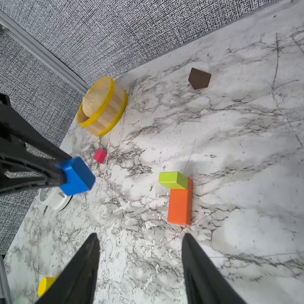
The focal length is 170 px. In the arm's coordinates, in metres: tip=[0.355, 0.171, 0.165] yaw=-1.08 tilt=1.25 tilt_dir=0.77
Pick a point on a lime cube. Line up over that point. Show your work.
Lime cube: pixel (172, 179)
Spot straight below the gripper: (226, 266)
Gap right in the image ~ -0.026 m
Gap up in the image ~ 0.089 m
Image right, in the arm's axes = (cos(yaw), sin(yaw)) = (cos(-1.08), sin(-1.08)) = (0.471, -0.882)
Image up, in the arm's axes = (-sin(yaw), cos(yaw)) = (0.882, 0.471)
Move = gap right * image right + gap up * image up = -0.026 * (0.471, -0.882) + 0.089 * (0.882, 0.471) = (0.066, 0.065) m
New position = tip + move = (0.355, 0.171) + (0.066, 0.065) = (0.421, 0.236) m
Distance to move = sqrt(0.066**2 + 0.065**2) = 0.093 m
Lined up before moving (within 0.02 m)? 0.093 >= 0.02, so no
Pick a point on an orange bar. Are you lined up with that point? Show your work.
Orange bar: pixel (179, 203)
Spot straight below the gripper: (226, 266)
Gap right in the image ~ -0.037 m
Gap up in the image ~ 0.072 m
Image right, in the arm's axes = (cos(yaw), sin(yaw)) = (cos(-1.08), sin(-1.08)) = (0.471, -0.882)
Image up, in the arm's axes = (-sin(yaw), cos(yaw)) = (0.882, 0.471)
Move = gap right * image right + gap up * image up = -0.037 * (0.471, -0.882) + 0.072 * (0.882, 0.471) = (0.046, 0.067) m
New position = tip + move = (0.355, 0.171) + (0.046, 0.067) = (0.401, 0.238) m
Distance to move = sqrt(0.046**2 + 0.067**2) = 0.081 m
Lined up (within 0.02 m)? 0.081 >= 0.02, so no
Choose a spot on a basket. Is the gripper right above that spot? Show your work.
Basket: pixel (108, 115)
Spot straight below the gripper: (226, 266)
Gap right in the image ~ -0.195 m
Gap up in the image ~ 0.335 m
Image right, in the arm's axes = (cos(yaw), sin(yaw)) = (cos(-1.08), sin(-1.08)) = (0.471, -0.882)
Image up, in the arm's axes = (-sin(yaw), cos(yaw)) = (0.882, 0.471)
Move = gap right * image right + gap up * image up = -0.195 * (0.471, -0.882) + 0.335 * (0.882, 0.471) = (0.204, 0.330) m
New position = tip + move = (0.355, 0.171) + (0.204, 0.330) = (0.559, 0.501) m
Distance to move = sqrt(0.204**2 + 0.330**2) = 0.388 m
Lined up (within 0.02 m)? 0.388 >= 0.02, so no
